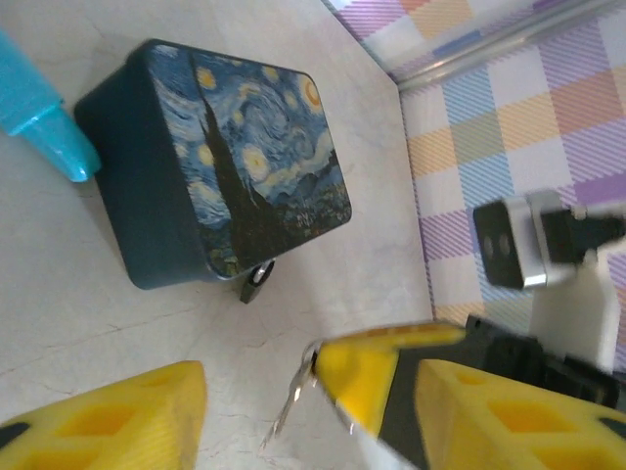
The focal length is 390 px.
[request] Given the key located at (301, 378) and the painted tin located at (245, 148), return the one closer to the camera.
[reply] Pretty sure it's the key.
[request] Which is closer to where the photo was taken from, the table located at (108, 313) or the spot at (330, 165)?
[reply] Looks like the table located at (108, 313).
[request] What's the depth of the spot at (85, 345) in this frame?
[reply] The depth is 0.207 m.
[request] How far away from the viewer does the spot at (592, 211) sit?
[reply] Looks like 0.146 m.
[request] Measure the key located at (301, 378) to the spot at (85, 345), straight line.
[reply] My estimate is 0.124 m.
